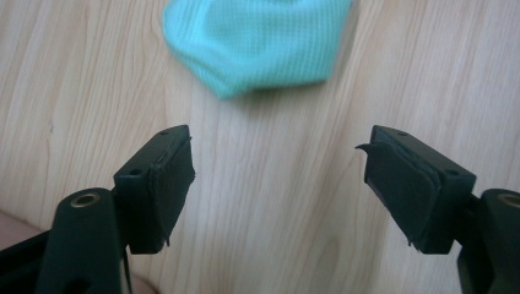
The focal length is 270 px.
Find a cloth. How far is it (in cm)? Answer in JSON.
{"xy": [252, 44], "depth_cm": 15.5}
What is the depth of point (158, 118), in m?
0.18
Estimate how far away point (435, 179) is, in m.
0.07
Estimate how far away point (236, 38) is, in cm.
15.8
